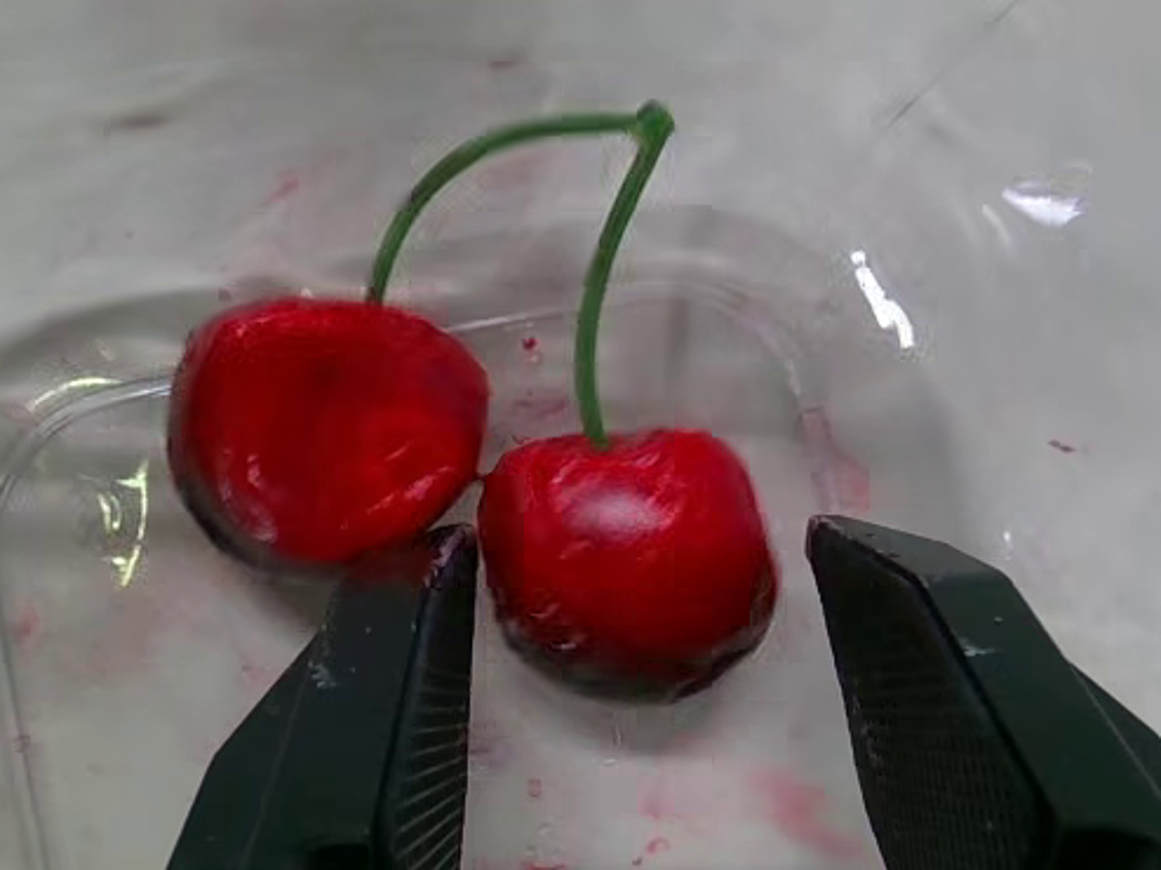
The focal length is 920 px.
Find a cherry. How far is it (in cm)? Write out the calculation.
Position in the image: (330, 422)
Edges: (171, 419), (480, 444)
Size in pixels = sqrt((480 - 171)^2 + (444 - 419)^2) = 310 px
Physical size: about 3.4 cm
Depth = focal length * physical size / size in pixels = 920 * 3.4 / 310 = 10.1 cm
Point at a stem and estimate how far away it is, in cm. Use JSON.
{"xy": [652, 123], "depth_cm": 11.5}
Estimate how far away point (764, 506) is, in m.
0.108
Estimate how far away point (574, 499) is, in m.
0.097
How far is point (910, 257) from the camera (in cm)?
11.5
